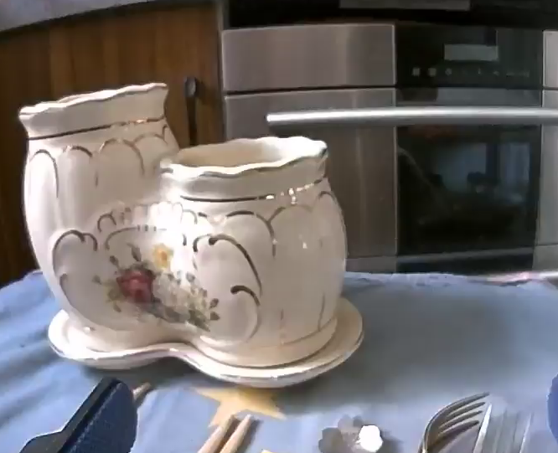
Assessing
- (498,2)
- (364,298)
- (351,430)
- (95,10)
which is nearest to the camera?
(351,430)

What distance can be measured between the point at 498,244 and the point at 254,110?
0.356 m

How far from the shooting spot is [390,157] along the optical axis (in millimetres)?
605

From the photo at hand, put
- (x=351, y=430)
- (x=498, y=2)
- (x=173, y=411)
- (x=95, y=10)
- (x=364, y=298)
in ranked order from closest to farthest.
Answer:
(x=351, y=430), (x=173, y=411), (x=364, y=298), (x=95, y=10), (x=498, y=2)

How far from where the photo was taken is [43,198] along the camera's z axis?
238 mm

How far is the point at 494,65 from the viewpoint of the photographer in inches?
22.29

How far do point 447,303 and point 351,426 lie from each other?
127 mm

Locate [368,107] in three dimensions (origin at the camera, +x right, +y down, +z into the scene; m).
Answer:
(0.103, -0.140, 0.589)

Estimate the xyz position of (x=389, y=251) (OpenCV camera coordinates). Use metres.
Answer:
(0.139, 0.032, 0.643)

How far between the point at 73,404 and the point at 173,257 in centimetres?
10.4

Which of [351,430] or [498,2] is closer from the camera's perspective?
[351,430]

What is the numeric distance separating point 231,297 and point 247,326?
17 mm

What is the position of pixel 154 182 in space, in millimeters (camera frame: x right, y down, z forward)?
(-60, -21, 243)

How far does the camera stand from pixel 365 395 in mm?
243

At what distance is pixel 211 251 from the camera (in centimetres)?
22.0

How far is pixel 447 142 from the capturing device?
596 mm

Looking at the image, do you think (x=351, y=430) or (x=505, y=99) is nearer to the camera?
(x=351, y=430)

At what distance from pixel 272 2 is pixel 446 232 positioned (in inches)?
14.62

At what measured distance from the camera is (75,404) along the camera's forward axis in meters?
0.249

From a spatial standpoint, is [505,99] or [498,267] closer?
[505,99]

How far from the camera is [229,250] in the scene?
218 mm

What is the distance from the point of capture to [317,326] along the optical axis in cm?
24.5

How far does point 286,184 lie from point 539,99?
497 millimetres
